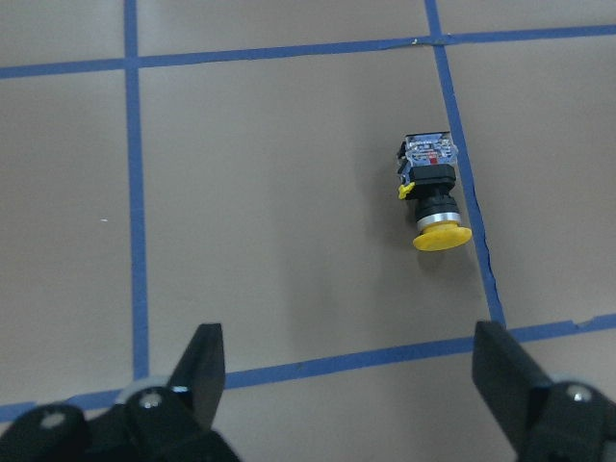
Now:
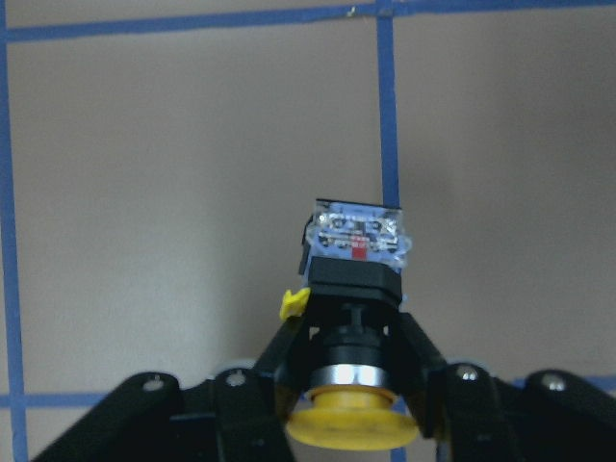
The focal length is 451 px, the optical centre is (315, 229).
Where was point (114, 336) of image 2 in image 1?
[246, 242]
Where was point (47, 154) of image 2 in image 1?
[173, 103]
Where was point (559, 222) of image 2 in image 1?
[570, 141]
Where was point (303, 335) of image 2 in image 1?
on the gripper
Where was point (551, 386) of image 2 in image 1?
on the gripper
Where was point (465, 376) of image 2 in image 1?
on the gripper
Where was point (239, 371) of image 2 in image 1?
on the gripper
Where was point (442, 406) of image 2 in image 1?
on the gripper
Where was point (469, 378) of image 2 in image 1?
on the gripper
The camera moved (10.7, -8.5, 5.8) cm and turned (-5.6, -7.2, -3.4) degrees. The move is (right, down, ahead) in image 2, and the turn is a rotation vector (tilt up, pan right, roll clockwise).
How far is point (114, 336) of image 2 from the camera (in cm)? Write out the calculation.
In image 1: (246, 242)
Lens distortion: small
With the camera's turn undone = (246, 242) rotated by (5.6, 7.2, 3.4) degrees = (304, 196)
Shift in x = 304 - 114 = 190 px
Pixels from centre = 304 - 315 = -11 px
Depth = (focal length * move right - pixels from centre * move ahead) / shift = (451 * 10.7 - (-11) * 5.8) / 190 = (4825.7 - (-63.8)) / 190 = 4889.5 / 190 = 25.7 cm
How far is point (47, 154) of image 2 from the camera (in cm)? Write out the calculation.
In image 1: (173, 103)
Lens distortion: small
With the camera's turn undone = (173, 103) rotated by (5.6, 7.2, 3.4) degrees = (239, 52)
Shift in x = 239 - 47 = 192 px
Pixels from centre = 239 - 315 = -76 px
Depth = (focal length * move right - pixels from centre * move ahead) / shift = (451 * 10.7 - (-76) * 5.8) / 192 = (4825.7 - (-440.8)) / 192 = 5266.5 / 192 = 27.4 cm
